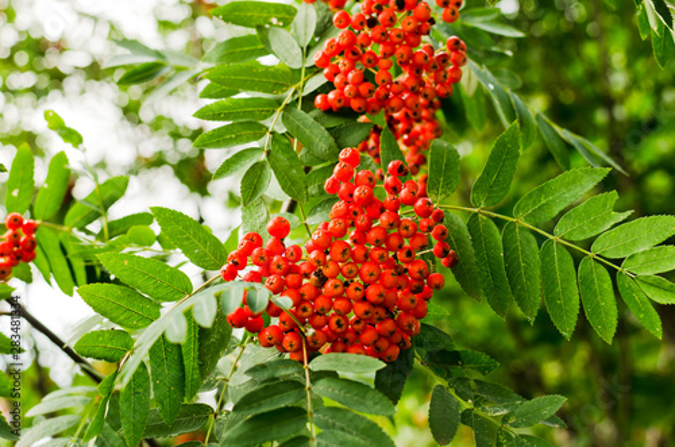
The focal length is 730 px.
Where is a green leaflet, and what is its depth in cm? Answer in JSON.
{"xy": [490, 262], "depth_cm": 32.8}
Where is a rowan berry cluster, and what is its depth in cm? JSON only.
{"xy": [348, 268], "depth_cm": 30.0}
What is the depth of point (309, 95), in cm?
36.4
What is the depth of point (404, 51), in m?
0.351
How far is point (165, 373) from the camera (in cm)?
29.6
